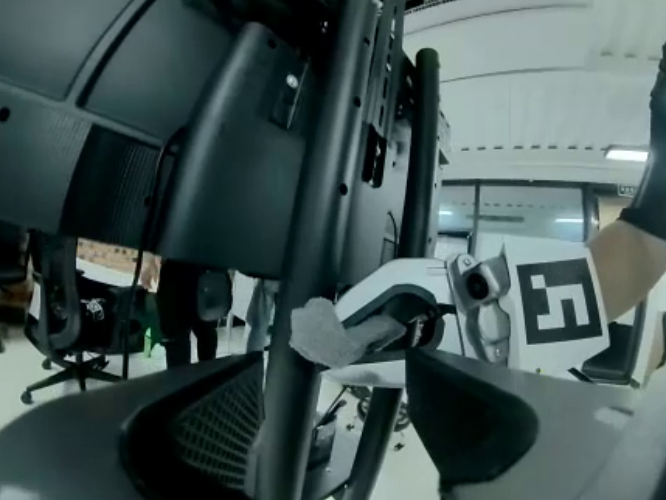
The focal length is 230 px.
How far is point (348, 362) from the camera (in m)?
0.144
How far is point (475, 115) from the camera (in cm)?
234.9
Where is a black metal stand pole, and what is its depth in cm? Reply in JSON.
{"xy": [317, 233], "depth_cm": 18.8}
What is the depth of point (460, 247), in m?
3.400
